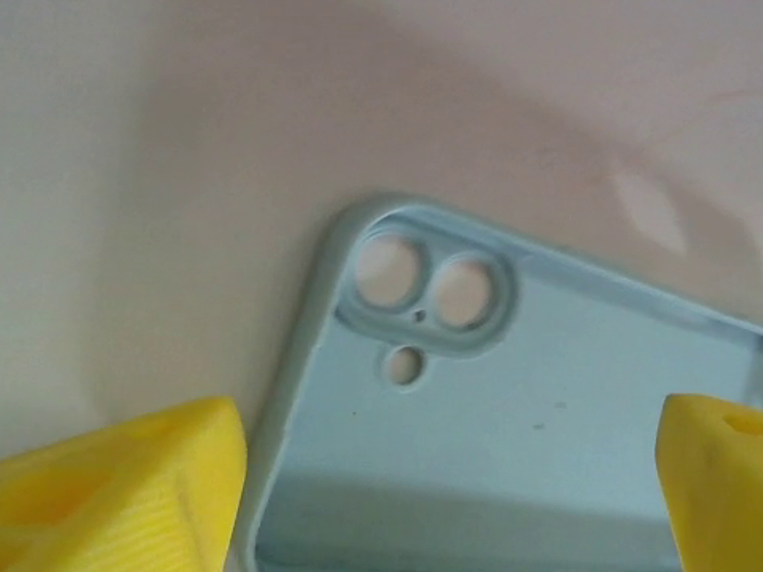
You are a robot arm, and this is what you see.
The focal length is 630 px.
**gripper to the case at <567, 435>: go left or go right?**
right

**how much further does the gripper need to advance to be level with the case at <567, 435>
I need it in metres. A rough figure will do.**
0.04 metres

